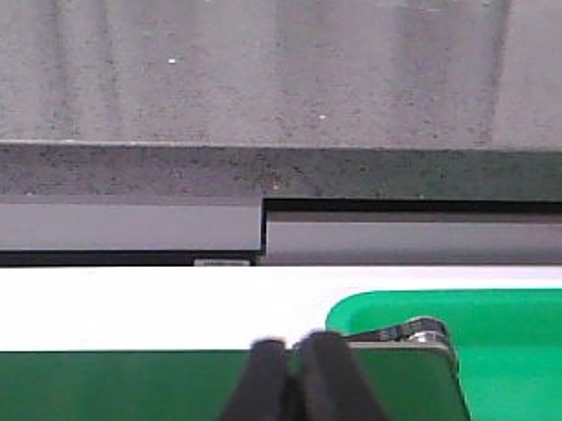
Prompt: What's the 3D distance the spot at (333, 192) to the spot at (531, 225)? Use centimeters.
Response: 14.5 centimeters

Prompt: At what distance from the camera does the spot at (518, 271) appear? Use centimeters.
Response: 63.8 centimeters

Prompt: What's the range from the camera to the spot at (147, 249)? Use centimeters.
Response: 62.8 centimeters

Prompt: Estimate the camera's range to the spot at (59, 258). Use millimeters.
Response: 628 millimeters

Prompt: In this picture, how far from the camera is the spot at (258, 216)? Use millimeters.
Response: 620 millimeters

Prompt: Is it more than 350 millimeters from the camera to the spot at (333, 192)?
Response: yep

